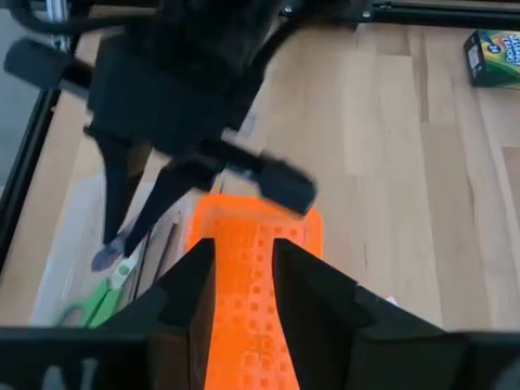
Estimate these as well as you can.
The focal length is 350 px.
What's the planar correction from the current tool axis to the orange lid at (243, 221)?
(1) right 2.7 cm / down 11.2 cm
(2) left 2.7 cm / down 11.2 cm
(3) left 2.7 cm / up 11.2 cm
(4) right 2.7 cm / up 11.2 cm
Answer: (1) right 2.7 cm / down 11.2 cm
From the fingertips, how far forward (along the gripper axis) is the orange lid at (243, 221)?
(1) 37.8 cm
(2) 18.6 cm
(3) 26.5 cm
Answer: (3) 26.5 cm
